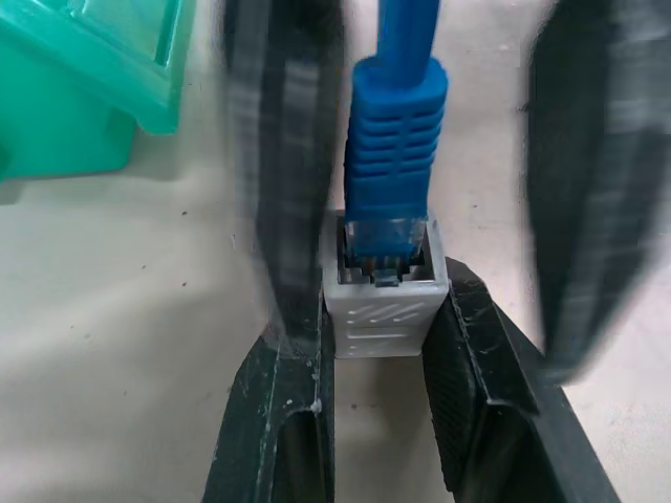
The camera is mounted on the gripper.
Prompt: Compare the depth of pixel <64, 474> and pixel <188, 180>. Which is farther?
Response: pixel <188, 180>

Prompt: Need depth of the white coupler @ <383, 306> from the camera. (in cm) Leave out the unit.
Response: 7.3

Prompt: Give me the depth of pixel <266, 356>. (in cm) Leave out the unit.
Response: 6.6

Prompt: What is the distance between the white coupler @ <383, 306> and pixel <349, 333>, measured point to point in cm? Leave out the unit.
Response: 1.1

